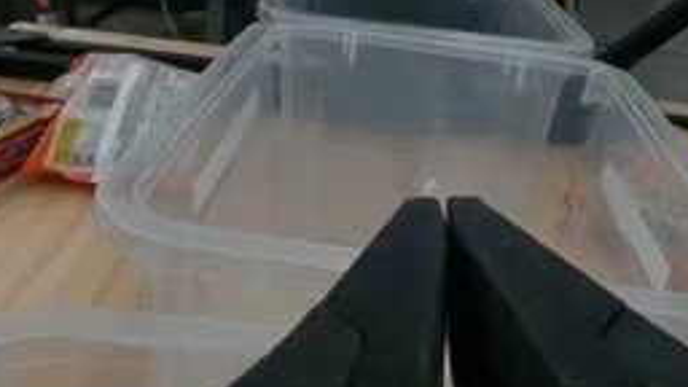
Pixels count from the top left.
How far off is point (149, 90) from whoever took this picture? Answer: about 64 centimeters
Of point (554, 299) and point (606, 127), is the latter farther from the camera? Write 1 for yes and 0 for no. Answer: 1
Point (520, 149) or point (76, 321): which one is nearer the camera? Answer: point (76, 321)
